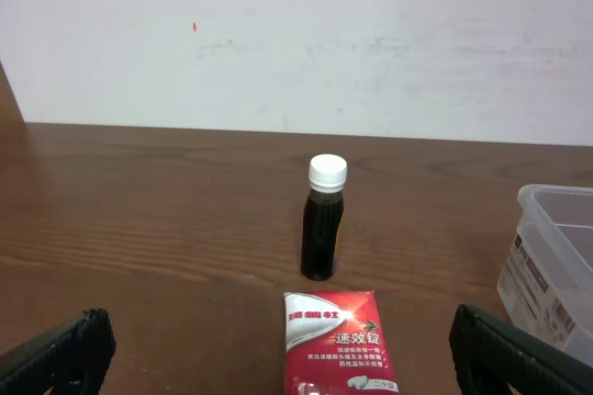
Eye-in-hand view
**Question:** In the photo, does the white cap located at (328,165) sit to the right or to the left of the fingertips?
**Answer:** Right

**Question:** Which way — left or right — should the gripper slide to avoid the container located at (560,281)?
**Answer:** Left

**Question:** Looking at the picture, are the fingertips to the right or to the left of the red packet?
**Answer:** Left

